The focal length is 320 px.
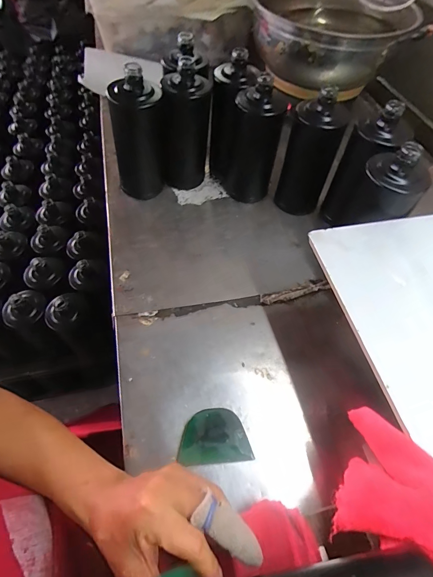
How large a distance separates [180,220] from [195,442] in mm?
362

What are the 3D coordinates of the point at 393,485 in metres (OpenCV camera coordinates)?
(0.139, 0.155, 0.253)

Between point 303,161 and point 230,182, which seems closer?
point 303,161

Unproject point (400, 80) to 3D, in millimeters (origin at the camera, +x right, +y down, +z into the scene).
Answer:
(428, -485, 749)

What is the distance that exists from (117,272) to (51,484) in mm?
278

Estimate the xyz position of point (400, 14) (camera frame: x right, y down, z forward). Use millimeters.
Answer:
(368, -548, 644)

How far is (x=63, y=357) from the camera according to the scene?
71.0 cm

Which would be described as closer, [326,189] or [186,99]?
[186,99]

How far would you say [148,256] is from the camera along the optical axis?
20.11 inches

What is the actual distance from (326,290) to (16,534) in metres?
0.45

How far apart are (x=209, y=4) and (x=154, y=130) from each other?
631 mm

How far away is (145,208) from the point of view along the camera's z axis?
55.8cm

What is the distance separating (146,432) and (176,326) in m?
0.14

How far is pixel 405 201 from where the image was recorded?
1.327 ft

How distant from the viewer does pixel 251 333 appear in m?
0.45

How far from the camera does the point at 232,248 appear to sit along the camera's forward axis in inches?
21.25

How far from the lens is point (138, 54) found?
86.5cm

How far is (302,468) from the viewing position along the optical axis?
13.90 inches

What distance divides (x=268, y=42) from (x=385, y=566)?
0.79 metres

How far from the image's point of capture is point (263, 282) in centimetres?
49.6

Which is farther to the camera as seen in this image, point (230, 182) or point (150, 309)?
point (230, 182)

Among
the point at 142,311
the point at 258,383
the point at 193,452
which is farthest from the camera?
the point at 142,311

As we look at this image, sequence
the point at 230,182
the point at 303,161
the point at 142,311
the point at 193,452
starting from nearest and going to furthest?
the point at 193,452, the point at 142,311, the point at 303,161, the point at 230,182
